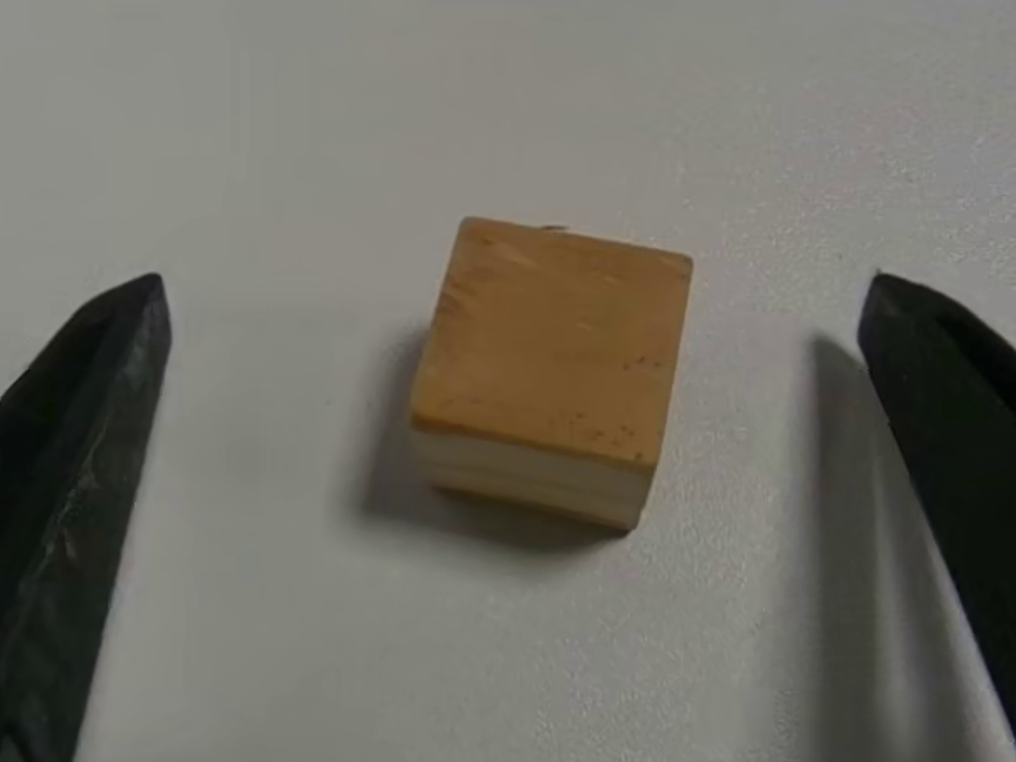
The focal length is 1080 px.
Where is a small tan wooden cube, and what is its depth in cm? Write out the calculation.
Location: (552, 363)
Opposite edges: (422, 342), (671, 397)
Apparent size = √((671 - 422)² + (397 - 342)²) = 255 px
Actual size ≈ 2.6 cm
Depth = focal length × actual size / apparent size = 1080 × 2.6 / 255 = 11.0 cm
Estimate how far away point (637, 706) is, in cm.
12.3
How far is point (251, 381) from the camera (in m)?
0.141
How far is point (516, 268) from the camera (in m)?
0.117
